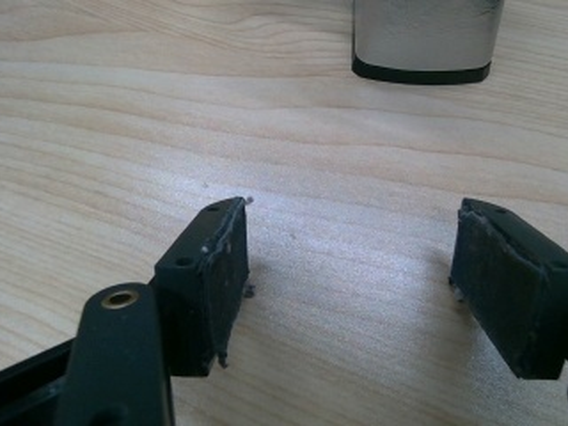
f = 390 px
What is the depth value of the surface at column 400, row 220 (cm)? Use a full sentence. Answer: The distance from the camera to the surface at column 400, row 220 is 11.6 centimeters.
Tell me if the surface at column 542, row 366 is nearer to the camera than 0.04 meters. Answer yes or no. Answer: no
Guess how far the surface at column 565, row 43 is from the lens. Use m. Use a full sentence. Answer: Seen from the camera, the surface at column 565, row 43 lies at a depth of 0.149 meters.
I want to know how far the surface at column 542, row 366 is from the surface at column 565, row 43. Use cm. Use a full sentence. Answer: The surface at column 565, row 43 lies at a distance from the surface at column 542, row 366 of about 14.8 centimeters.
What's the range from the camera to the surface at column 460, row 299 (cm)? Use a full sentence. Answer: The distance between the lens and the surface at column 460, row 299 is 10.3 centimeters.
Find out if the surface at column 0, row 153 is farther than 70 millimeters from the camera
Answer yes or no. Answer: yes
